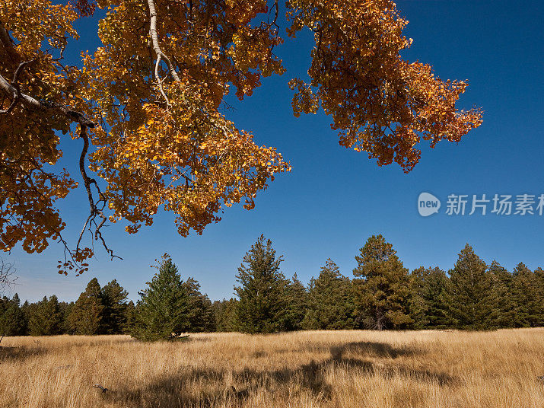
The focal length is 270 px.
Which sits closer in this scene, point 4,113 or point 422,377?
point 4,113

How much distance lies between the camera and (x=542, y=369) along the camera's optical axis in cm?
683

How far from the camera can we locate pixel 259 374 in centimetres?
651

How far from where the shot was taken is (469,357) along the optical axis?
864cm

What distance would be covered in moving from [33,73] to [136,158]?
2149 mm

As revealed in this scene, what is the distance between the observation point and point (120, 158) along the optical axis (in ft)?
12.7

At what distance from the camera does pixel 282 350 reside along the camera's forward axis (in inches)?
437

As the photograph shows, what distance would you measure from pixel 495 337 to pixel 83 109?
66.6 feet

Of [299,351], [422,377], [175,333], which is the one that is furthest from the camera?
[175,333]

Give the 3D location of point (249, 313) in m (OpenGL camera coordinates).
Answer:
(-1.54, -7.79, -19.40)

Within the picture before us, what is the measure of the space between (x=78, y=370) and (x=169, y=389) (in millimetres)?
2894

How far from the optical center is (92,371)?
6605mm

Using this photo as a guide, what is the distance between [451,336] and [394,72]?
18.4 meters

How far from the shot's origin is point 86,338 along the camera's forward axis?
21.7 meters

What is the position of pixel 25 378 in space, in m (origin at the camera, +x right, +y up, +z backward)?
(-5.07, -3.60, -5.83)

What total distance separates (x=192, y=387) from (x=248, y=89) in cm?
610

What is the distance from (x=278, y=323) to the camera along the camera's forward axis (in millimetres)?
19561

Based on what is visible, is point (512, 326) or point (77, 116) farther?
point (512, 326)

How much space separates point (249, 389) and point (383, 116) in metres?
5.61

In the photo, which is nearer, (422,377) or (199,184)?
(199,184)

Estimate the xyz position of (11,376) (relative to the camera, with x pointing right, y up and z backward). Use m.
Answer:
(-5.46, -3.61, -5.93)

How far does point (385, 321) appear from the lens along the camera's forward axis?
3041 cm

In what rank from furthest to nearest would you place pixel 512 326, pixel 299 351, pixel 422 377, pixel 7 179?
1. pixel 512 326
2. pixel 299 351
3. pixel 422 377
4. pixel 7 179
